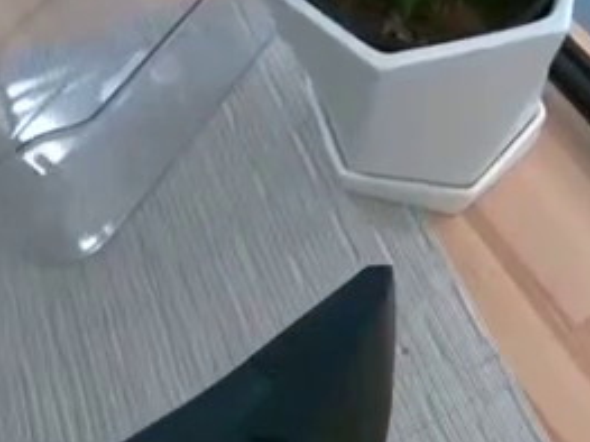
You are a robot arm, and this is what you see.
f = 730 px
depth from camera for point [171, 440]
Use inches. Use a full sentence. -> Looking through the camera, point [171, 440] is about 2.5 in away.
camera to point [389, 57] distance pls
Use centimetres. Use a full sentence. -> Point [389, 57] is at a depth of 26.5 cm.
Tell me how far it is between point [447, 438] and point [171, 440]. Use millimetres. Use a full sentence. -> In the real scene, point [447, 438] and point [171, 440] are separated by 287 mm, point to point.
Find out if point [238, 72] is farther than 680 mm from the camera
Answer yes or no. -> No.
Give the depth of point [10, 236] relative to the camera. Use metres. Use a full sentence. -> Along the camera's viewing axis, point [10, 236] is 0.411 m out.
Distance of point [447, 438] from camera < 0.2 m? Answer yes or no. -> No.
